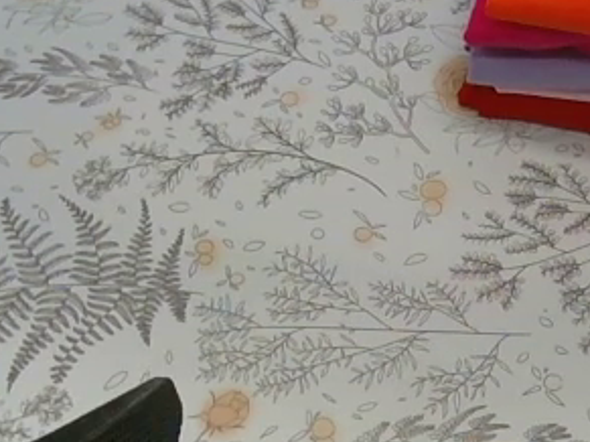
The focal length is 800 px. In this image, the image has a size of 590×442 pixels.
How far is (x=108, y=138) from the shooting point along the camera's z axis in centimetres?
44.1

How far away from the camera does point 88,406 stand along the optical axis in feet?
1.237

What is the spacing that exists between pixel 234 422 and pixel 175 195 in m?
0.123

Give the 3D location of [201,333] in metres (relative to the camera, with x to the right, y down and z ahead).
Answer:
(-0.043, 0.054, 0.384)

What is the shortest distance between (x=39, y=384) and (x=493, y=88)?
0.261 metres

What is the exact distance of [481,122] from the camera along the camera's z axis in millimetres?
411

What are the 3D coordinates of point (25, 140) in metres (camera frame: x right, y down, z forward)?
(-0.140, -0.041, 0.449)

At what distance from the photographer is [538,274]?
0.369 m

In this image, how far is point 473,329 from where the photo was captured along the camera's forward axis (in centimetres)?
36.3

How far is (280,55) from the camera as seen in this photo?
449 millimetres

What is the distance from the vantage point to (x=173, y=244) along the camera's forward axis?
0.407m

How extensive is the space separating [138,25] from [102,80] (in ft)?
0.129

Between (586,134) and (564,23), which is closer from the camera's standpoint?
(564,23)

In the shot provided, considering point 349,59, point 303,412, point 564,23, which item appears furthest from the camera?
point 349,59

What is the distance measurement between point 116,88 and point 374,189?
154 millimetres

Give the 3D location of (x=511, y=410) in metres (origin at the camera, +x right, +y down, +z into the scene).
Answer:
(0.097, 0.085, 0.343)

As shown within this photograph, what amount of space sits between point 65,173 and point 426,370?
0.702 ft

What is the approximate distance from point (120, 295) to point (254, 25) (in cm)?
16.8

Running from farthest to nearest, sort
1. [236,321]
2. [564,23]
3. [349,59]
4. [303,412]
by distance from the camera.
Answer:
1. [349,59]
2. [236,321]
3. [303,412]
4. [564,23]

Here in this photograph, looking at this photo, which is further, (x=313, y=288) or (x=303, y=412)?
(x=313, y=288)

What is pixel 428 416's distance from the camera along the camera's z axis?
0.348m

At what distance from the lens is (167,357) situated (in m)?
0.381
